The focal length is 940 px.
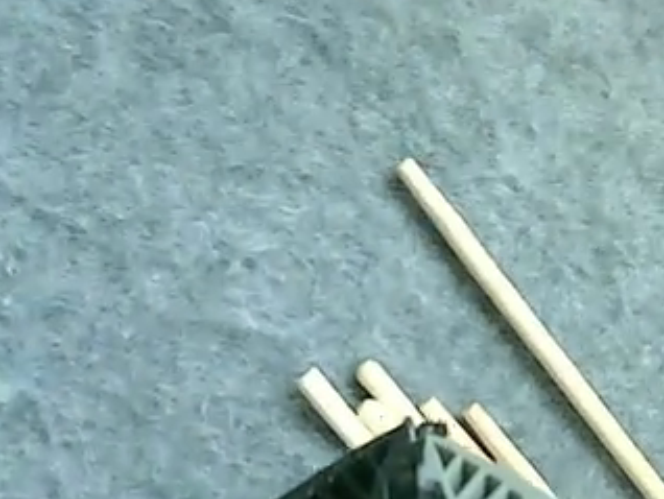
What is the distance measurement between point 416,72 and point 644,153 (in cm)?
5.8

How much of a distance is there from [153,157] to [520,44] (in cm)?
8.6

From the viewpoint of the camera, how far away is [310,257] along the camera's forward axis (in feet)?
0.678

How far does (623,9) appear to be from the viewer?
0.726ft

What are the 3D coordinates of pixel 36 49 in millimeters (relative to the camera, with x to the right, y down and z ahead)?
(-58, -39, 202)

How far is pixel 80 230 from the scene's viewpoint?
20.1 centimetres

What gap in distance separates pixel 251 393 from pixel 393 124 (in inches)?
2.63

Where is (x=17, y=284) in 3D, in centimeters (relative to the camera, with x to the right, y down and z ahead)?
(-6.2, 0.7, 19.8)

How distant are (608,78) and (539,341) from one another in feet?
0.213

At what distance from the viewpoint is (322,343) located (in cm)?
20.6

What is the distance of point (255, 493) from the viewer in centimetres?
20.2

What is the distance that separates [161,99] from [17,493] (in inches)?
3.33

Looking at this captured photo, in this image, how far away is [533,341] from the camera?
210 mm

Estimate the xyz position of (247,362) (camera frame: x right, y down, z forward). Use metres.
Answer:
(-0.018, 0.024, 0.203)

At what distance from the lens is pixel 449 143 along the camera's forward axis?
8.39 inches

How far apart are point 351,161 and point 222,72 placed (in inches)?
1.28

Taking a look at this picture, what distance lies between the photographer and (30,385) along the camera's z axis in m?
0.197

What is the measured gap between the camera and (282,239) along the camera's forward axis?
0.676 ft
